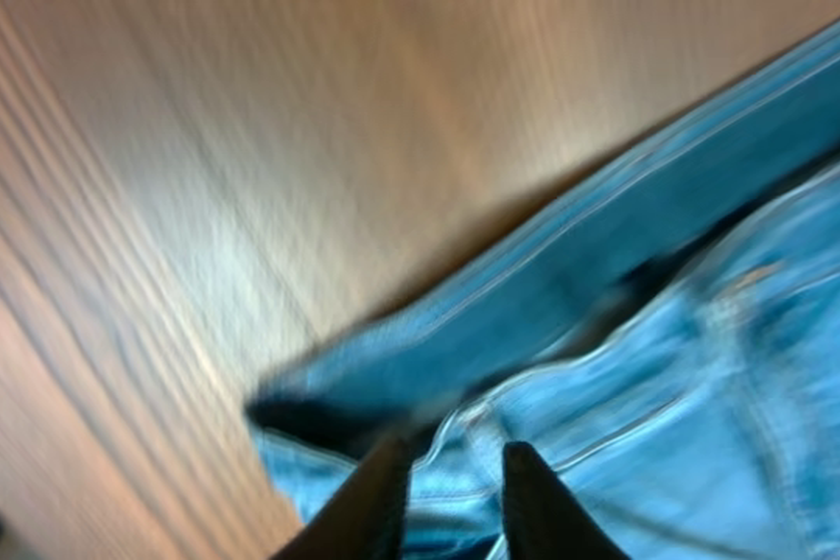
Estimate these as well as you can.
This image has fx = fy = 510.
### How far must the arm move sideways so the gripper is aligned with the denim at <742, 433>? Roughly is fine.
5 in to the right

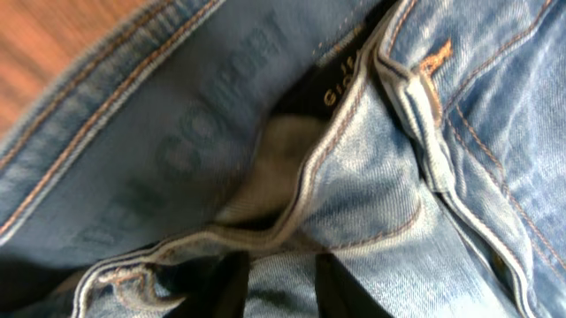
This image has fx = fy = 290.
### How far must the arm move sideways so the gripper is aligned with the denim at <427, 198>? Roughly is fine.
2 in to the right

